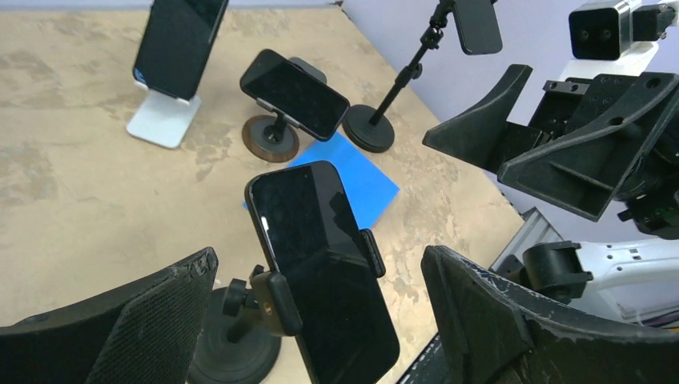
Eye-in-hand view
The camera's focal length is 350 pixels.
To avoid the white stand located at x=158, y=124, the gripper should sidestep right.
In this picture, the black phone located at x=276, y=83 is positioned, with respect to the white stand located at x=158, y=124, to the right.
